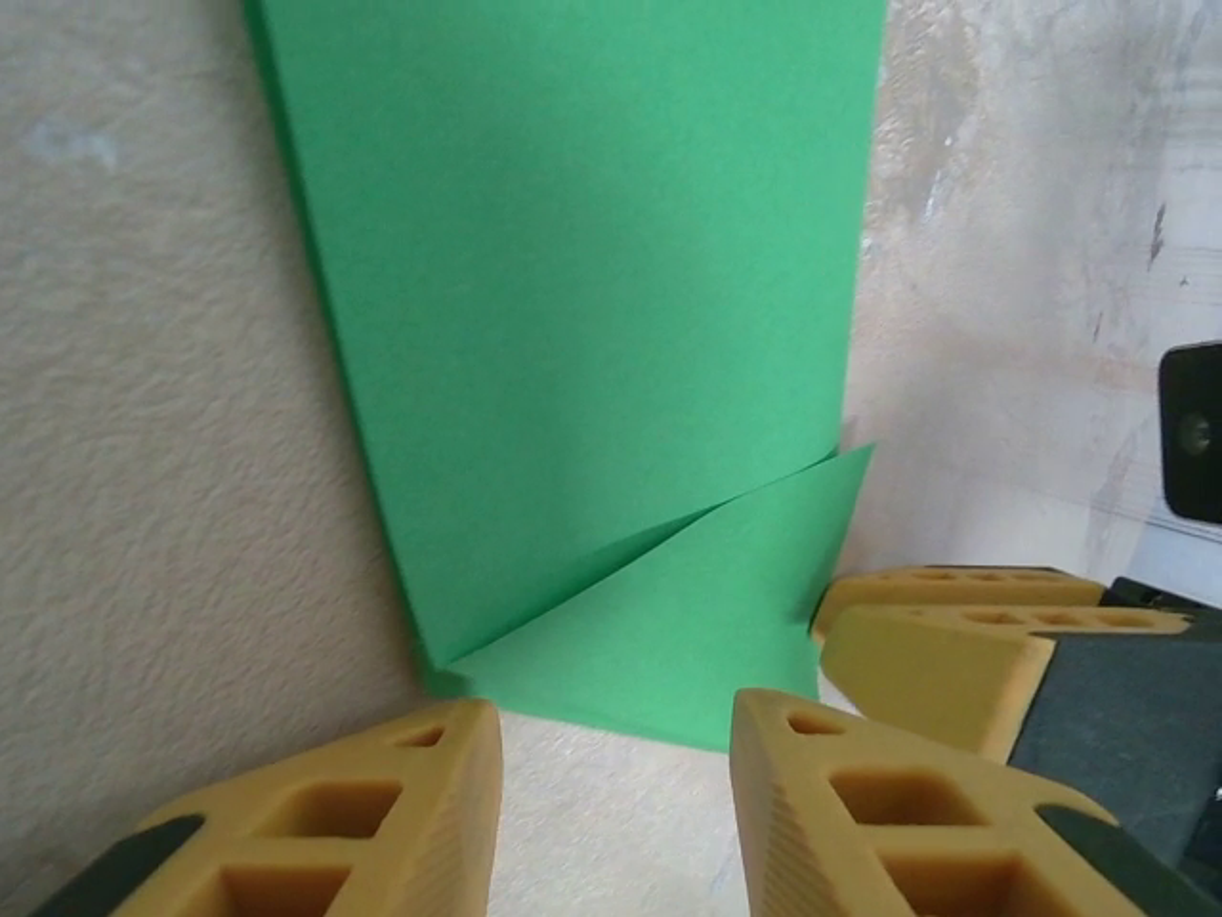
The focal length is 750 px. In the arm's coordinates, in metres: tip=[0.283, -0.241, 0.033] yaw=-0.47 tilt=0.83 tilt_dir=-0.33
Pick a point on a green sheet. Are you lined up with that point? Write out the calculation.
Green sheet: at (583, 211)
Going straight down, the gripper lands at: (523, 670)
Offset right in the image: about 0.010 m
Offset up in the image: about 0.061 m
Image right, in the arm's axes = (cos(yaw), sin(yaw)) = (cos(-0.47), sin(-0.47)) = (0.892, -0.453)
Image up, in the arm's axes = (-sin(yaw), cos(yaw)) = (0.453, 0.892)
Move = offset right * image right + offset up * image up = 0.010 * (0.892, -0.453) + 0.061 * (0.453, 0.892) = (0.037, 0.050) m
Goal = tip + move = (0.283, -0.241) + (0.037, 0.050) = (0.320, -0.191) m
Length of the move = sqrt(0.037^2 + 0.050^2) = 0.062 m
Lined up (within 0.02 m)? 0.062 >= 0.02, so no
